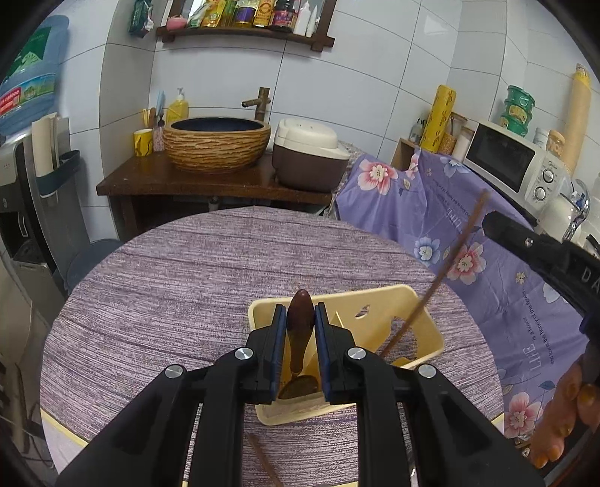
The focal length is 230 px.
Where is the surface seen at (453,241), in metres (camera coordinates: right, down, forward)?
(0.567, -0.039, 0.718)

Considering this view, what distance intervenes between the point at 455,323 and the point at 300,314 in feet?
1.340

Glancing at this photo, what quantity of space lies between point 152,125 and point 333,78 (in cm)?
83.1

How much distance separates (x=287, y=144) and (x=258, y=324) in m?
0.543

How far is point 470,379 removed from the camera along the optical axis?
0.262m

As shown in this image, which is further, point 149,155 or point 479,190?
point 149,155

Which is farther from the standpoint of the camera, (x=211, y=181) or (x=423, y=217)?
(x=423, y=217)

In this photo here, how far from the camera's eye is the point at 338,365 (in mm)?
74

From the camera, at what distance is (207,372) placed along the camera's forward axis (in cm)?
6.7

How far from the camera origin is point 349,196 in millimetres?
703

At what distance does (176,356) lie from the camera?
23.3 centimetres

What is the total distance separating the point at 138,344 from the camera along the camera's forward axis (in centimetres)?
22.6

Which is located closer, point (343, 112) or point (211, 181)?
point (211, 181)

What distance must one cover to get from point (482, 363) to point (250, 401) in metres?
0.449

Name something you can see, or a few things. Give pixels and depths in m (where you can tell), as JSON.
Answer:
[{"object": "cream utensil holder", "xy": [412, 299], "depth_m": 0.184}, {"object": "woven basin", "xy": [217, 144], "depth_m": 0.566}, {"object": "floral cloth", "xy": [450, 224], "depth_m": 0.746}, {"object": "purple tablecloth", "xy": [187, 281], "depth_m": 0.327}, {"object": "rice cooker", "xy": [311, 157], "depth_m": 0.580}, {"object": "chopstick", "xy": [442, 269]}]

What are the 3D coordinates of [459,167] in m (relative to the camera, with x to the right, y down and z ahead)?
(0.635, -0.334, 0.711)

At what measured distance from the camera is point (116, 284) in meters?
0.281

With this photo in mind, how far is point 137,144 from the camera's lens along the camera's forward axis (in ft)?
2.219
